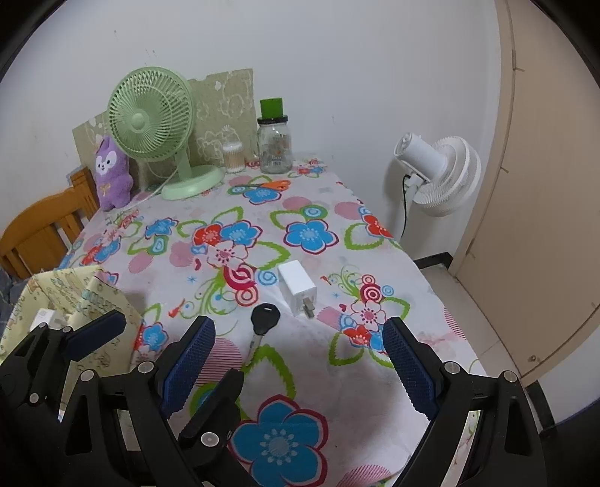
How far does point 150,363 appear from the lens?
69 millimetres

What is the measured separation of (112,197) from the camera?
46.1 centimetres

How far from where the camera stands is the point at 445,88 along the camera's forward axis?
1.778ft

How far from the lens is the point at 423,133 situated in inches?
26.14

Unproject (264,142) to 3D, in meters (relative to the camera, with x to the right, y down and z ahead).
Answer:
(-0.077, -0.264, 0.485)

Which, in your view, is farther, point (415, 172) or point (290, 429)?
point (415, 172)

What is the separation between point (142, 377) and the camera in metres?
0.061

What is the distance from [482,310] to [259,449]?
135.0 centimetres

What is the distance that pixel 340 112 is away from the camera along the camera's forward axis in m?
0.585

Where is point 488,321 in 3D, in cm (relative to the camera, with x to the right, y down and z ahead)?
(104.8, 35.8, 91.6)

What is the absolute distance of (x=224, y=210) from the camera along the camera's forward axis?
0.416 metres

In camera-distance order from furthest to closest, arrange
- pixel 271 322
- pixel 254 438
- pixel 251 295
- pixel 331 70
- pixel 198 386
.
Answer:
pixel 331 70 > pixel 251 295 > pixel 271 322 > pixel 198 386 > pixel 254 438

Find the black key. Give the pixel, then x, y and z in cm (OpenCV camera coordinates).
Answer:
(264,319), at (-3.5, 6.7, 23.7)

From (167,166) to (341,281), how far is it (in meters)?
0.603

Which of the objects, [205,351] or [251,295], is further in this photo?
[251,295]

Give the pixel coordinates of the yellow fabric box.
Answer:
[81, 296]

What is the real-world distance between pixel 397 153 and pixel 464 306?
0.953 meters

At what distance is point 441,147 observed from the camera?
0.571m

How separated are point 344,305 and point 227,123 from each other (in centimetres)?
56.9
